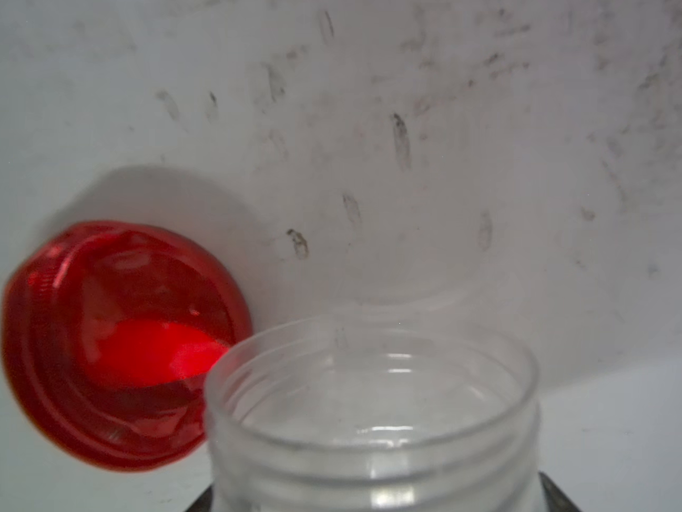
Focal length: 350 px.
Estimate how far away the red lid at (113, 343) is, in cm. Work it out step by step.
Actual size ~ 6.4 cm
Edges: (65, 448), (165, 230)
Size in pixels = sqrt((165 - 65)**2 + (448 - 230)**2) = 240 px
Depth = focal length * actual size / size in pixels = 350 * 6.4 / 240 = 9.3 cm
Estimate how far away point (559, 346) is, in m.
0.111
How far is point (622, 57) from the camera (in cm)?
9.5
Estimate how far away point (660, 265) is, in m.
0.106
